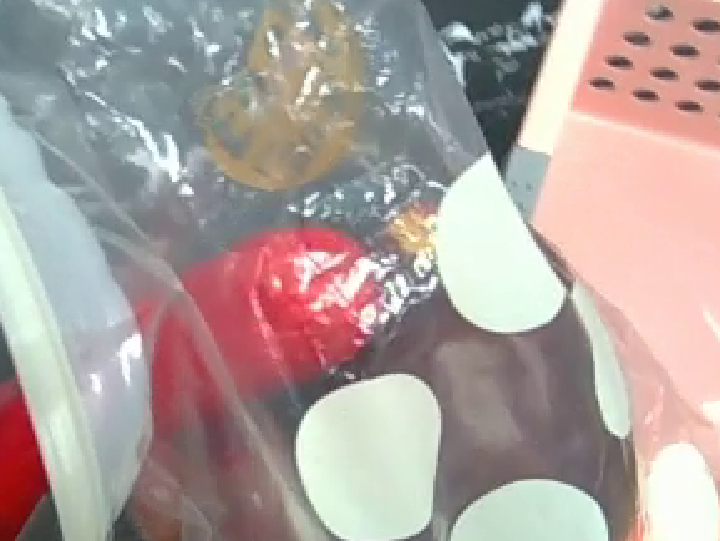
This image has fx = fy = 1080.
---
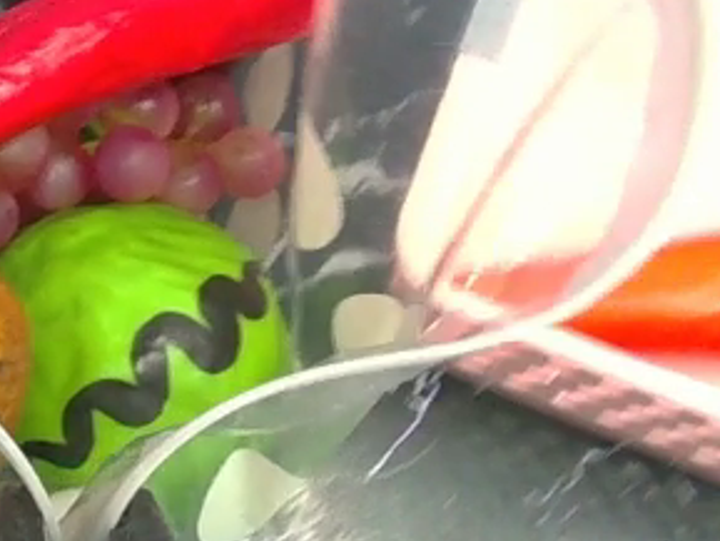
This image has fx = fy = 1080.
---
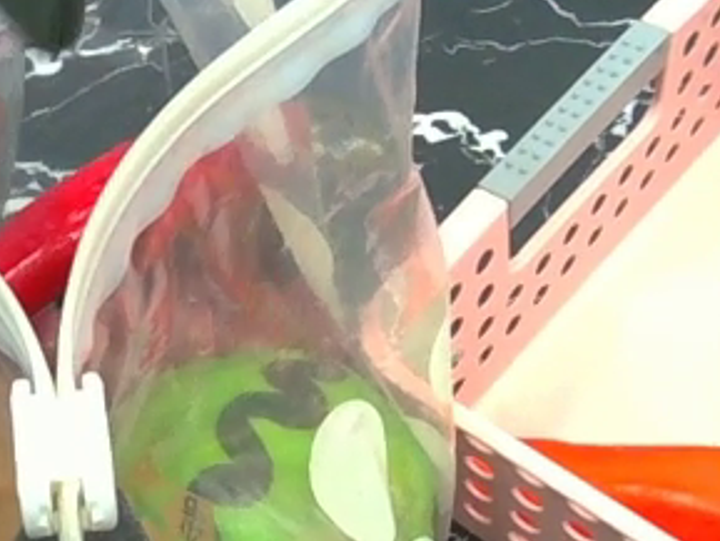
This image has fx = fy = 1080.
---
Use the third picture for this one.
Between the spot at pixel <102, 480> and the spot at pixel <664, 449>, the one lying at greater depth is the spot at pixel <664, 449>.
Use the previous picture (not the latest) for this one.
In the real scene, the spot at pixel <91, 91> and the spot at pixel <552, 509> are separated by 8.8 in, point to point.
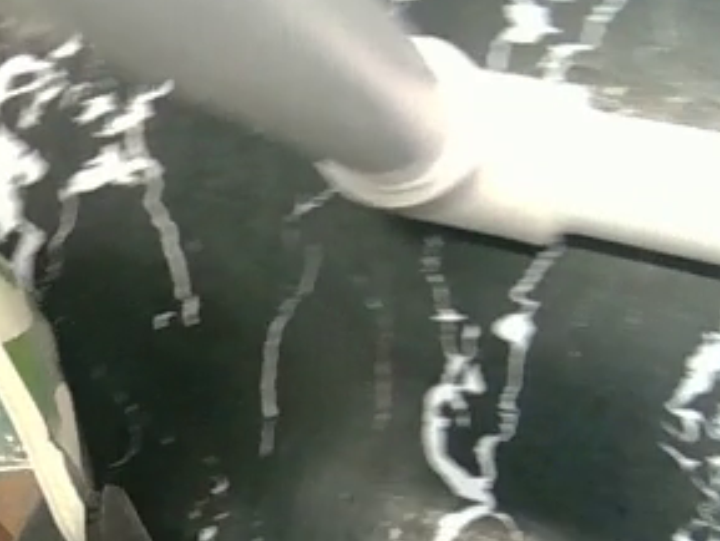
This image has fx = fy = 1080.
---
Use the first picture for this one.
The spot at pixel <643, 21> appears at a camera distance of 14.3 in.
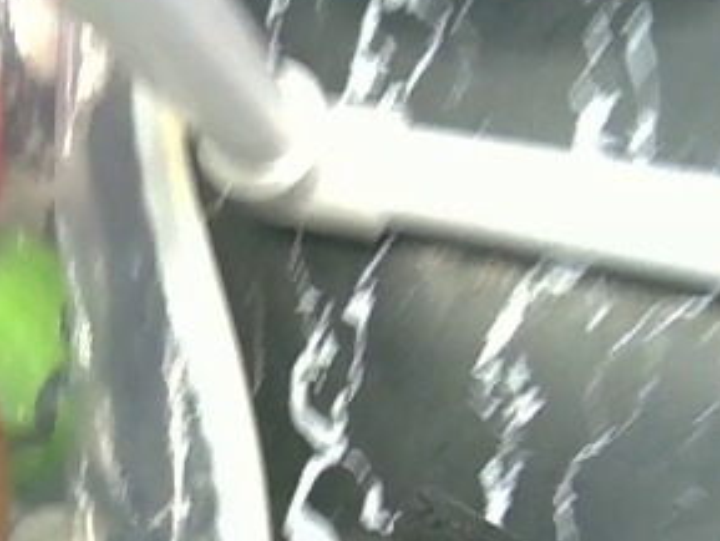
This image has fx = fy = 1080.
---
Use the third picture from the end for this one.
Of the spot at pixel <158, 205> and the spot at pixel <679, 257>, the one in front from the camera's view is the spot at pixel <158, 205>.
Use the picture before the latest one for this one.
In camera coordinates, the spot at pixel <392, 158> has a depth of 7.8 in.
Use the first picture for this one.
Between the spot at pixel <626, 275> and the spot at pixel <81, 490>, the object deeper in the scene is the spot at pixel <626, 275>.
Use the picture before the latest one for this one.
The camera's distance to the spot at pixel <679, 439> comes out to 10.1 in.
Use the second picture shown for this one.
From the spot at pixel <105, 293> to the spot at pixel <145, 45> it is 1.8 in.
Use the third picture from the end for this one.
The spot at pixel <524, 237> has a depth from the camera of 16.0 in.
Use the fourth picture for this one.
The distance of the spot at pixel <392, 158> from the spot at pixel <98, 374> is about 5.0 in.
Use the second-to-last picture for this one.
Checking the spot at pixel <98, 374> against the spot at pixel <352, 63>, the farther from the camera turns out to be the spot at pixel <98, 374>.
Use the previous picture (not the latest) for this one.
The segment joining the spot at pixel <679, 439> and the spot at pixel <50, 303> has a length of 6.3 in.
